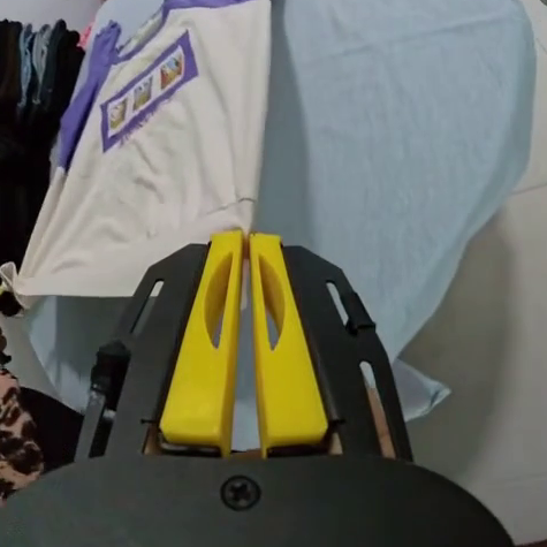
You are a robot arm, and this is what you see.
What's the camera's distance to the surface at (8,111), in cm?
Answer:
85.1
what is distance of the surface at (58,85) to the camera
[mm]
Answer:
920
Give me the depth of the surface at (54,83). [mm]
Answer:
904
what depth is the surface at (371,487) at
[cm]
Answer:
4.9
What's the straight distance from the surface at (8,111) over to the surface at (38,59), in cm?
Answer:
23.5
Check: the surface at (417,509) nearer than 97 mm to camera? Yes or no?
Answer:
yes
